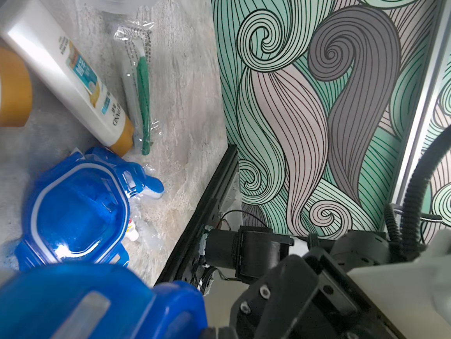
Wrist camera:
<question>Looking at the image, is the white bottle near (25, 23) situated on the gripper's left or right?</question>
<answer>Left.</answer>
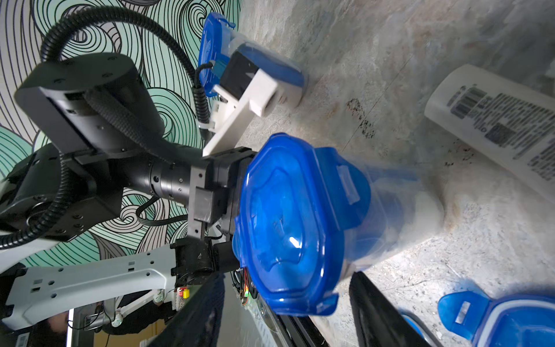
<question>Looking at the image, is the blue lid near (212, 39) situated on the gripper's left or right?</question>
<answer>Left.</answer>
